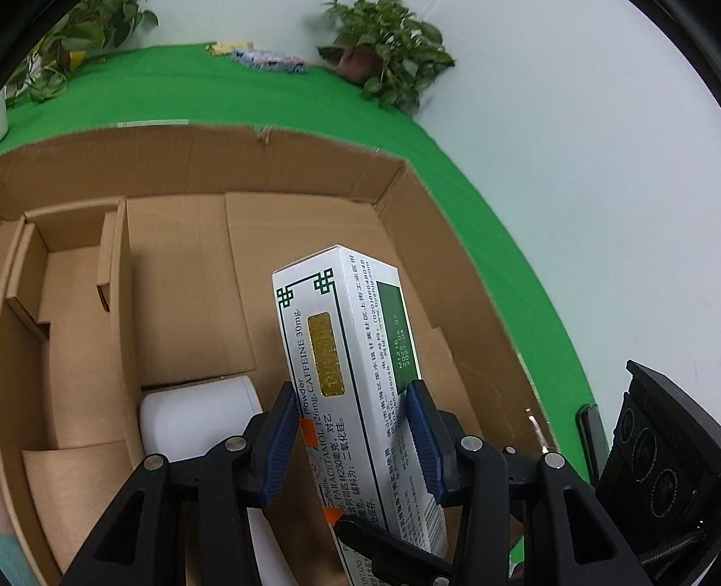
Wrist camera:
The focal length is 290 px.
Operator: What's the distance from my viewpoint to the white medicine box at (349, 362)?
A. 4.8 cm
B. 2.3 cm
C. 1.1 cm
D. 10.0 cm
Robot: D
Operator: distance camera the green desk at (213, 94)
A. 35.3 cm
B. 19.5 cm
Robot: A
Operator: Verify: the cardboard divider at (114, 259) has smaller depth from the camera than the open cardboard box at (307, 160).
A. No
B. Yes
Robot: B
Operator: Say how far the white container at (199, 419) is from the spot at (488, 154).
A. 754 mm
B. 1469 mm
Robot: A
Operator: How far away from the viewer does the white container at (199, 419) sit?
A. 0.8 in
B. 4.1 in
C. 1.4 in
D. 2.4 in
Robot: B
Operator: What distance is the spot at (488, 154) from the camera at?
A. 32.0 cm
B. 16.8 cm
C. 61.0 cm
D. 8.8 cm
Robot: C
